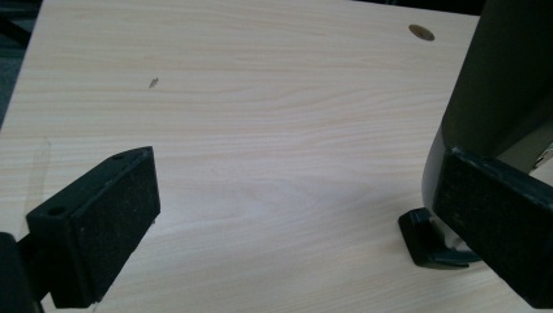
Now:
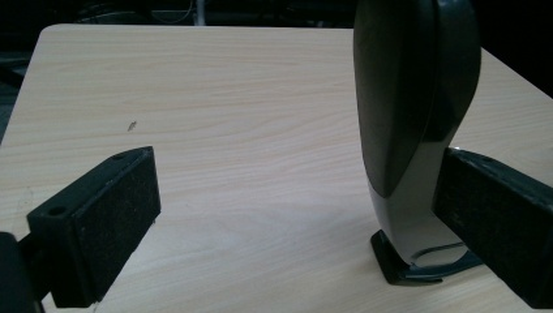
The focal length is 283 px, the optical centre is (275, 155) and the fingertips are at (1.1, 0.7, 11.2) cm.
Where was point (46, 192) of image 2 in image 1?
[64, 144]
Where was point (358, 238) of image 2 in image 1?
[385, 217]
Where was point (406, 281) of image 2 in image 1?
[433, 263]
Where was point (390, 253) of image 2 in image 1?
[423, 234]
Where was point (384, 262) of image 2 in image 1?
[412, 244]
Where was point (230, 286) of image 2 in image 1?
[258, 255]
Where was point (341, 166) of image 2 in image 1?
[369, 143]
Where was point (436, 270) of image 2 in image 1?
[463, 255]
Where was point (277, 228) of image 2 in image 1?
[305, 201]
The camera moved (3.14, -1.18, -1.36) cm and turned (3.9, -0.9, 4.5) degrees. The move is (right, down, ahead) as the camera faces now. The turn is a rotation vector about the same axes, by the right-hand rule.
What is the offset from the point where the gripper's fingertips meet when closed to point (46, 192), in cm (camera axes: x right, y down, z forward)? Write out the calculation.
Match in image 1: (64, 144)
Lens distortion: small
Without the rotation = (64, 144) rotated by (-3.9, 0.9, -4.5) degrees = (71, 180)
Parallax in x = 71 - 46 = 25 px
Pixels from centre = 71 - 275 = -204 px
Depth = (focal length * move right - pixels from centre * move ahead) / parallax = (283 * 3.14 - (-204) * (-1.36)) / 25 = (888.62 - 277.44) / 25 = 611.18 / 25 = 24.4 cm
Right of the camera: about -19.9 cm
Down from the camera: about 3.2 cm
Offset = (right, down, depth) - fingertips = (-19.9, 3.2, 24.4) - (1.1, 0.7, 11.2) = (-21.0, 2.5, 13.2) cm
Between the fingers? no
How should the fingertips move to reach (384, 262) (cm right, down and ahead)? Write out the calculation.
Match in image 1: (412, 244)
Lens distortion: small
Without the rotation = (412, 244) rotated by (-3.9, 0.9, -4.5) degrees = (428, 255)
Parallax in x = 428 - 384 = 44 px
Pixels from centre = 428 - 275 = 153 px
Depth = (focal length * move right - pixels from centre * move ahead) / parallax = (283 * 3.14 - 153 * (-1.36)) / 44 = (888.62 - (-208.08)) / 44 = 1096.7 / 44 = 24.9 cm
Right of the camera = (x - centre x) * depth / focal length = (384 - 275) * 24.9 / 283 = 9.6 cm
Down from the camera = (y - centre y) * depth / focal length = (262 - 155) * 24.9 / 283 = 9.4 cm
Offset = (right, down, depth) - fingertips = (9.6, 9.4, 24.9) - (1.1, 0.7, 11.2) = (8.5, 8.7, 13.7) cm
Between the fingers? no
